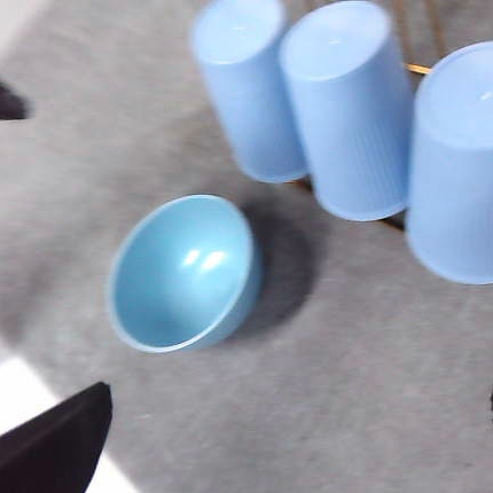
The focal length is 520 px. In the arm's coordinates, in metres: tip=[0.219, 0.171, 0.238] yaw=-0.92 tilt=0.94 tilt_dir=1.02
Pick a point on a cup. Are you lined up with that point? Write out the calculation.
Cup: at (487, 142)
Going straight down, the gripper lands at: (467, 485)
Gap right in the picture ≈ 0.049 m
Gap up in the picture ≈ 0.112 m
Picture right, in the arm's axes = (cos(yaw), sin(yaw)) = (cos(-0.92), sin(-0.92)) = (0.606, -0.796)
Picture up, in the arm's axes = (-sin(yaw), cos(yaw)) = (0.796, 0.606)
Move = gap right × picture right + gap up × picture up = 0.049 × (0.606, -0.796) + 0.112 × (0.796, 0.606) = (0.119, 0.029) m
Target = tip + move = (0.219, 0.171) + (0.119, 0.029) = (0.338, 0.200) m
Distance to move = √(0.119² + 0.029²) = 0.122 m
Lined up (within 0.02 m)? 0.122 ≥ 0.02, so no
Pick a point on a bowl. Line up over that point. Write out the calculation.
Bowl: at (186, 270)
Going straight down, the gripper lands at: (467, 485)
Gap right in the picture ≈ -0.193 m
Gap up in the picture ≈ 0.166 m
Picture right, in the arm's axes = (cos(yaw), sin(yaw)) = (cos(-0.92), sin(-0.92)) = (0.606, -0.796)
Picture up, in the arm's axes = (-sin(yaw), cos(yaw)) = (0.796, 0.606)
Move = gap right × picture right + gap up × picture up = -0.193 × (0.606, -0.796) + 0.166 × (0.796, 0.606) = (0.015, 0.254) m
Target = tip + move = (0.219, 0.171) + (0.015, 0.254) = (0.234, 0.425) m
Distance to move = √(0.015² + 0.254²) = 0.254 m
Lined up to begin with (within 0.02 m)? 0.254 ≥ 0.02, so no
